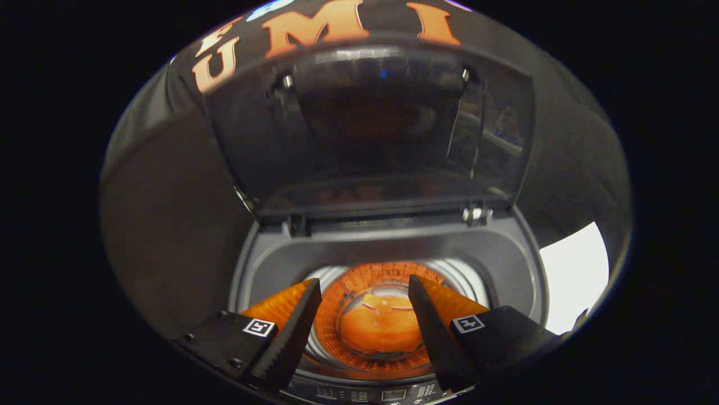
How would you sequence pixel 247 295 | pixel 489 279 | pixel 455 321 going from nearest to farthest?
pixel 455 321, pixel 247 295, pixel 489 279

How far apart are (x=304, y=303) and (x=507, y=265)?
25.7 cm

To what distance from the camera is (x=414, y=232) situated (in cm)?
22.9

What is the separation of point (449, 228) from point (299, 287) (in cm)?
20.1

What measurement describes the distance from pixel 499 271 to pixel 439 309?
0.192 m

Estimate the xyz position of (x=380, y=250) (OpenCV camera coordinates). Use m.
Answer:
(0.021, 0.071, 0.247)

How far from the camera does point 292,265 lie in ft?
0.815

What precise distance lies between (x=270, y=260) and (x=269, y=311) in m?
0.156

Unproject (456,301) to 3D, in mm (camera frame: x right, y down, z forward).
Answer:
(61, 73, 92)

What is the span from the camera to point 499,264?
0.197m

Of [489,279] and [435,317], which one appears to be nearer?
[435,317]

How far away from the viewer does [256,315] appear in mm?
74

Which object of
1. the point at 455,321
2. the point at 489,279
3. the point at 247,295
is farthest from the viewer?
the point at 489,279

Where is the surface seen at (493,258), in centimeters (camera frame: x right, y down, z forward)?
(19.5, 9.2, 21.0)

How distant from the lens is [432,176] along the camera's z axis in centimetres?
23.6

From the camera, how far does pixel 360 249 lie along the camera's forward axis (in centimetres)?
24.6

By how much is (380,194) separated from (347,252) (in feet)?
0.349

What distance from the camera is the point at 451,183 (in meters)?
0.239

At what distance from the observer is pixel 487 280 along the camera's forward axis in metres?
0.214

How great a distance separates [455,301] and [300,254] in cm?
22.0

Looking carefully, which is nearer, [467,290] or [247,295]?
[247,295]

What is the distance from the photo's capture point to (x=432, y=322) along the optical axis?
76mm
